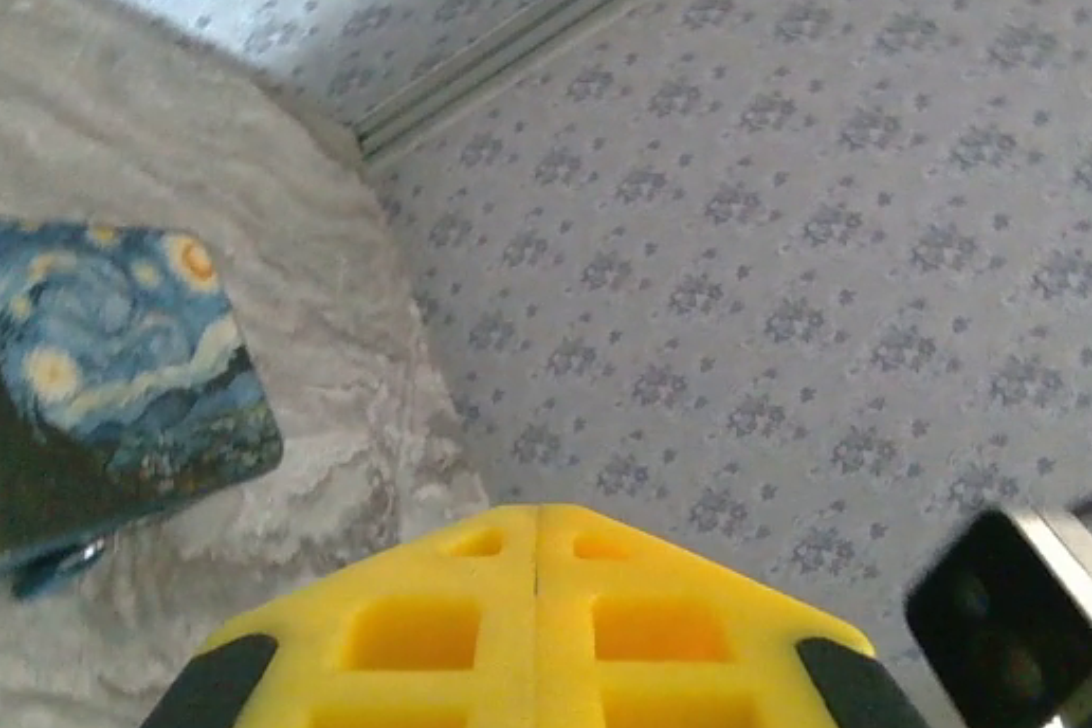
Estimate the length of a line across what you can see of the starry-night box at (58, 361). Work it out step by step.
True size ≈ 14.3 cm
Edge pixels: (58, 223), (58, 574)
Size in pixels = 574 - 223 = 351 px
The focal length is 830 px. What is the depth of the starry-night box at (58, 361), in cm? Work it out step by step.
Distance from the camera = focal length × true size / size in pixels = 830 × 14.3 / 351 = 33.8 cm
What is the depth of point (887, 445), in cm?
65.7
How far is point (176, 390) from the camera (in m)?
0.365
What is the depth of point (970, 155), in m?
0.666
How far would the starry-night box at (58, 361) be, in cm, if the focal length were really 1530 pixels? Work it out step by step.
Distance from the camera = focal length × true size / size in pixels = 1530 × 14.3 / 351 = 62.3 cm
